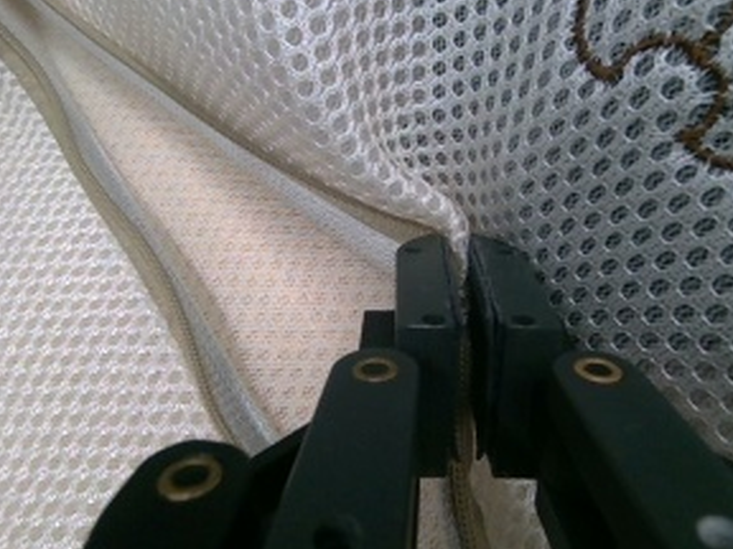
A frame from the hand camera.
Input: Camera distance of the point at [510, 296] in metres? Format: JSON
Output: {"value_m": 0.084}
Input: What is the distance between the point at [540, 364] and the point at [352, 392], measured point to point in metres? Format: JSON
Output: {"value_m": 0.028}
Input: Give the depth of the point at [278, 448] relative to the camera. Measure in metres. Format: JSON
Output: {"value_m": 0.068}
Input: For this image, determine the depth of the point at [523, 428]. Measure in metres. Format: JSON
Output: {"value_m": 0.079}
